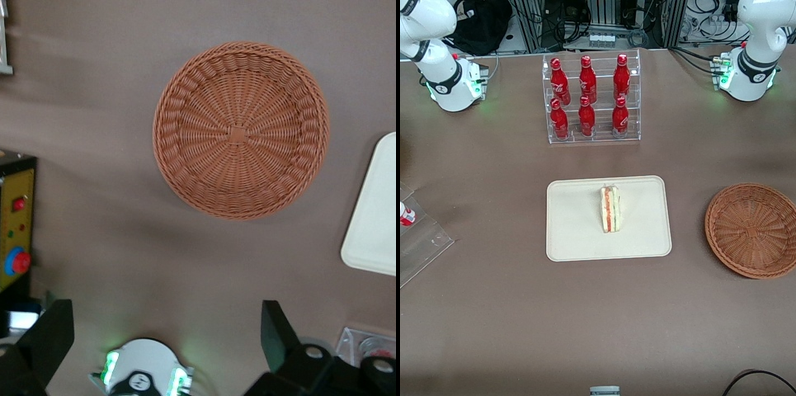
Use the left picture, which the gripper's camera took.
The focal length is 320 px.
Kindly provide the distance between the tray located at x=389, y=206 and the point at x=150, y=135. I need it in centimetres. -> 46.8 centimetres
Which one is more in the foreground, the point at x=328, y=377 or the point at x=362, y=118? -> the point at x=328, y=377
Give the depth of the tray located at x=389, y=206 relative to the camera. I need it in centimetres. -> 59.9 centimetres
Give me the range from the camera to the point at x=145, y=174. I need it in centimetres. -> 62.9 centimetres
Let me know the depth of the point at x=150, y=135. I need it in centimetres. -> 60.8 centimetres
which is nearer, the point at x=86, y=371 or the point at x=62, y=92 -> the point at x=62, y=92
How much distance separates the camera from the point at x=391, y=84? I need it in centimetres. -> 54.7 centimetres
